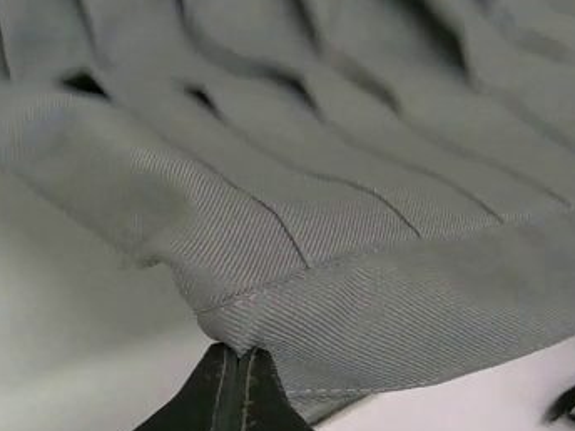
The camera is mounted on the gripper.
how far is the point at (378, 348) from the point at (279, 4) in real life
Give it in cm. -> 24.0 cm
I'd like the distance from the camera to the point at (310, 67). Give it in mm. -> 348 mm from the camera.
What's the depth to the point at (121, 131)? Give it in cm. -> It's about 23.5 cm away.
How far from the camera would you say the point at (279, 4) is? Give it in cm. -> Around 35.7 cm.
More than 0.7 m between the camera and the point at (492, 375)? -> No.
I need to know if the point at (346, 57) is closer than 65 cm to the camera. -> Yes.
